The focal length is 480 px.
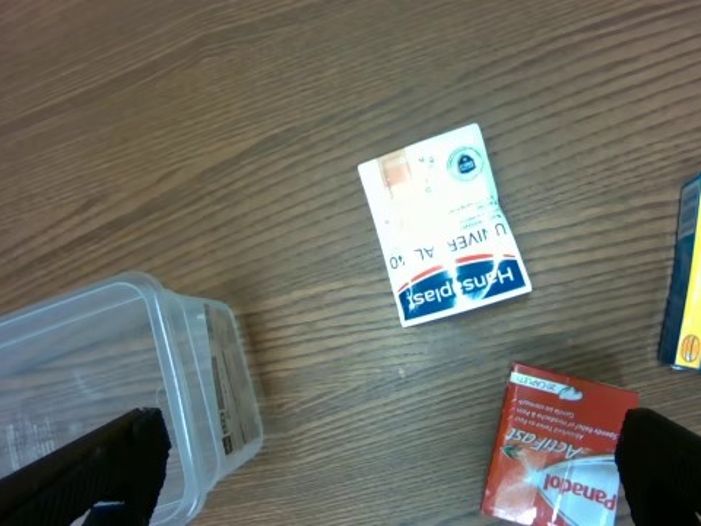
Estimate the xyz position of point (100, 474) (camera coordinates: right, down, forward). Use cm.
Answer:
(-4.0, 3.4, 7.9)

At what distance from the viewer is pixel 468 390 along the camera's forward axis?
0.989ft

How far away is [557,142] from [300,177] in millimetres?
181

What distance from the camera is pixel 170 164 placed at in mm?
383

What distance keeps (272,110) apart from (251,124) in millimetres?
19

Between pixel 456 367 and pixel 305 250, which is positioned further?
pixel 305 250

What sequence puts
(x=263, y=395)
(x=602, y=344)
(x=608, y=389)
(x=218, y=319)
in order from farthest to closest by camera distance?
(x=263, y=395) → (x=218, y=319) → (x=602, y=344) → (x=608, y=389)

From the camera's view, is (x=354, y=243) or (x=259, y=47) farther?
(x=259, y=47)

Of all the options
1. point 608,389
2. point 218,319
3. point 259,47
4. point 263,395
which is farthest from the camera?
point 259,47

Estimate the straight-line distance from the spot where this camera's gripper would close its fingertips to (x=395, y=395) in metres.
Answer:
0.227

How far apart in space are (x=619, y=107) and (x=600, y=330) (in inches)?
5.76

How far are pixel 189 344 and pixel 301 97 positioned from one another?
19.9 cm

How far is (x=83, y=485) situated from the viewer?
7.6 cm

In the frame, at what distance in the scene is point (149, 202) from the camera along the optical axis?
0.383 meters

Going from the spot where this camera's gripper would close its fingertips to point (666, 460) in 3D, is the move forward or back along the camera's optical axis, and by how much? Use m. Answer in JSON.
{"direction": "back", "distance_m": 0.021}

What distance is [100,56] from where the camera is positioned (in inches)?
16.34

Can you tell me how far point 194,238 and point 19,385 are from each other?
18.8 centimetres

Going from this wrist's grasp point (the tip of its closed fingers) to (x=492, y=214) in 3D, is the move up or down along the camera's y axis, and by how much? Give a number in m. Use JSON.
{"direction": "up", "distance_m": 0.063}

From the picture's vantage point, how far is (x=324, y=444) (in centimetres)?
32.3

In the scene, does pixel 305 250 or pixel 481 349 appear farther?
pixel 305 250

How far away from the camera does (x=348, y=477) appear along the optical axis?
0.316 metres

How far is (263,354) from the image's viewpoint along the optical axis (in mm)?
343

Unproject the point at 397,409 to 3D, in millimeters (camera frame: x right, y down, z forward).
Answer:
(32, 97, 312)

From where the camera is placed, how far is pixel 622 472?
9.0cm

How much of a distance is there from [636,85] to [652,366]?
0.180 metres

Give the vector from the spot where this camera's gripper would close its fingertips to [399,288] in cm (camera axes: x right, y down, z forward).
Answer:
(2.3, -1.9, 19.0)

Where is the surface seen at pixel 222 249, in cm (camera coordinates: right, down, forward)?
(-9.4, -1.0, 36.1)
